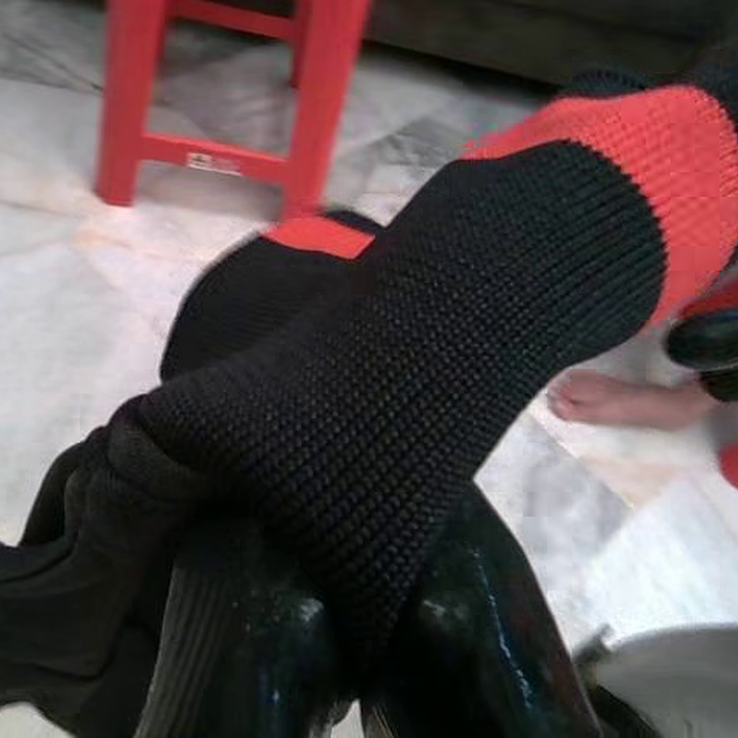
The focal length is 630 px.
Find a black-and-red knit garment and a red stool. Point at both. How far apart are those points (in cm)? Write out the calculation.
Black-and-red knit garment: pixel (575, 229), depth ≈ 6.3 cm
Red stool: pixel (323, 31), depth ≈ 69.0 cm
Offset in the image plane ≈ 35.9 cm
Depth offset = 69.0 - 6.3 = 62.7 cm
Straight-line distance = √(offset in the image plane² + depth offset²) = √(35.9² + 62.7²) = 72.3 cm
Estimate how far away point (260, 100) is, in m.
1.021
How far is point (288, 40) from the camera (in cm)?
100.7
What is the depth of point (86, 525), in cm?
8.8
